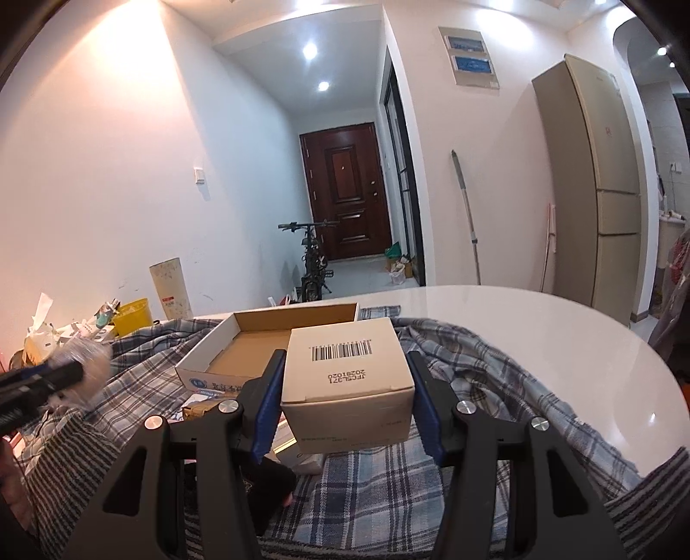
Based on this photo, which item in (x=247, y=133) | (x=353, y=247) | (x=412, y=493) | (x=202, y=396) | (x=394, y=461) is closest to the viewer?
(x=412, y=493)

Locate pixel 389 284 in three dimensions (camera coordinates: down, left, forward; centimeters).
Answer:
(-3.1, -50.6, 291.7)

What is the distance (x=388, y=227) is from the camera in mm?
4167

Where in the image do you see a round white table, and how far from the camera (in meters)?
[539,328], 0.332 meters

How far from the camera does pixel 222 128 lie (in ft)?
4.837

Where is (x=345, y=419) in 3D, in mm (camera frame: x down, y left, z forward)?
(51, -1, 94)

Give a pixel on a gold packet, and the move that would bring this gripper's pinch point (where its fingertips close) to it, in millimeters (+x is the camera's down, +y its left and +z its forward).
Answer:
(198, 409), offset (77, 137, 73)

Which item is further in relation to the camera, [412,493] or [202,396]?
[202,396]

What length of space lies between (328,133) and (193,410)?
4.401m

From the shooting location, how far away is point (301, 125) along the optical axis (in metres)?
3.675

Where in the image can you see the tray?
[202,366]

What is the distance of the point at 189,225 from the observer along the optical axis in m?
1.187

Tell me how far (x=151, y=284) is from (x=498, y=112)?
2110 millimetres

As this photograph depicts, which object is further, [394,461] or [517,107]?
[517,107]

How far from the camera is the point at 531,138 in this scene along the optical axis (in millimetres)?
1206

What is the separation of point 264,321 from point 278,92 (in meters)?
3.220

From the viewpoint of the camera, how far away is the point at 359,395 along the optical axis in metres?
0.090

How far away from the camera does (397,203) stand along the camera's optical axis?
329.3 centimetres

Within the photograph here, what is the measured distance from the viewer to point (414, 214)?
251.2cm

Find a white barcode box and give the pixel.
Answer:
(345, 375)

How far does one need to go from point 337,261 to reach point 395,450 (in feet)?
13.639
